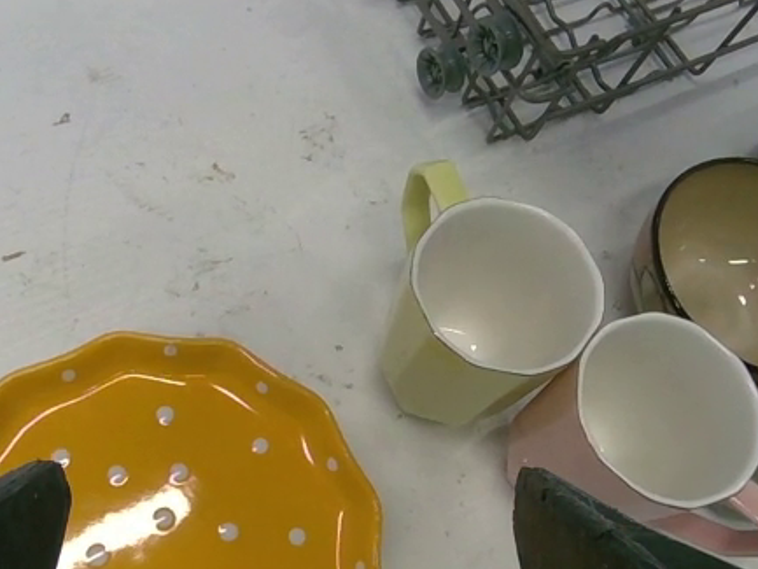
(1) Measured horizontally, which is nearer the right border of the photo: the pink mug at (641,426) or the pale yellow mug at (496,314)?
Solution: the pink mug
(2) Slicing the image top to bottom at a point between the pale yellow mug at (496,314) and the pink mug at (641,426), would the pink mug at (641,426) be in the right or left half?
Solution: right
